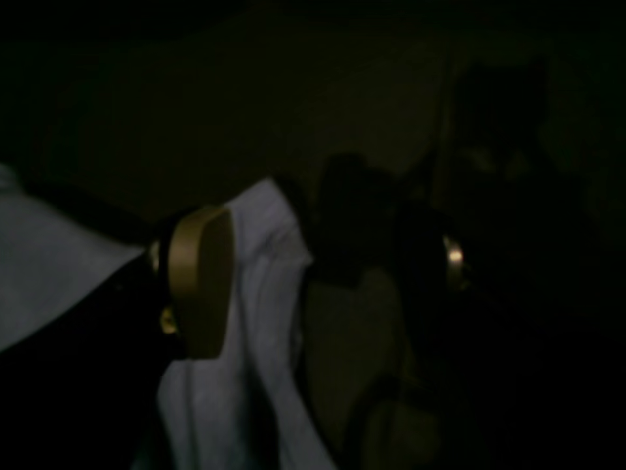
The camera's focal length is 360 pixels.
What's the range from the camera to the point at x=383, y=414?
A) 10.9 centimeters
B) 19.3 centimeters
B)
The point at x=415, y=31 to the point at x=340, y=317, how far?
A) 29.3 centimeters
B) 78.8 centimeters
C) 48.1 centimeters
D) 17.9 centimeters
D)
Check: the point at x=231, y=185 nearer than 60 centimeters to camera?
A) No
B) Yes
B)
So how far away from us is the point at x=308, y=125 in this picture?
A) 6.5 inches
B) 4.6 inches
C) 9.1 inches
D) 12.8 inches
C)
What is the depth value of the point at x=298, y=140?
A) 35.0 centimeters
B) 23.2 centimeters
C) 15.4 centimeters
B)
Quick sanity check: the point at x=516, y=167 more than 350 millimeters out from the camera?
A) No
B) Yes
A)
